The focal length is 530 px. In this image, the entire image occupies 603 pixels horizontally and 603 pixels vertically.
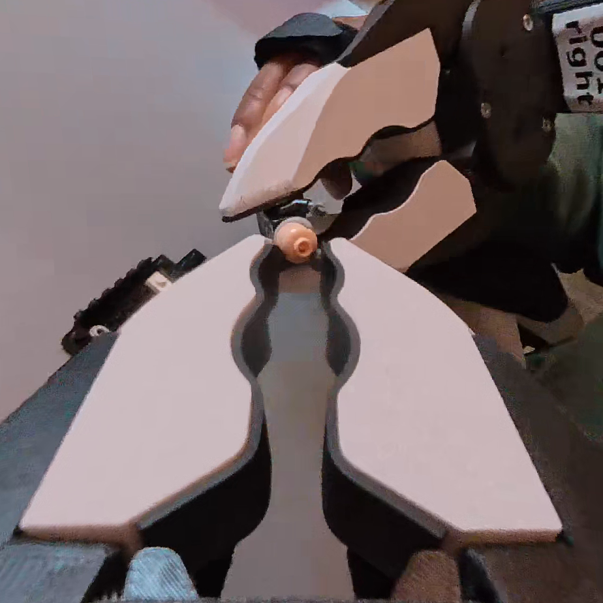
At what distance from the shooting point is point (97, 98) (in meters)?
0.299

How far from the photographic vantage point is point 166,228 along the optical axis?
0.876ft

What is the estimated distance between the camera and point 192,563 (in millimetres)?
72

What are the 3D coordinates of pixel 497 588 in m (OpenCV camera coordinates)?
(0.021, 0.031, 0.059)

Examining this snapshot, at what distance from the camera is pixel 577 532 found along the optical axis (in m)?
0.064

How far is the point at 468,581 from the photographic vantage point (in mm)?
62

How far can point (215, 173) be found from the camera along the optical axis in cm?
31.4

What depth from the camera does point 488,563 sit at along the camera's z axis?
2.40 inches

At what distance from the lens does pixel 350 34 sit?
0.550ft

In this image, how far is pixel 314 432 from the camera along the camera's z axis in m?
0.240
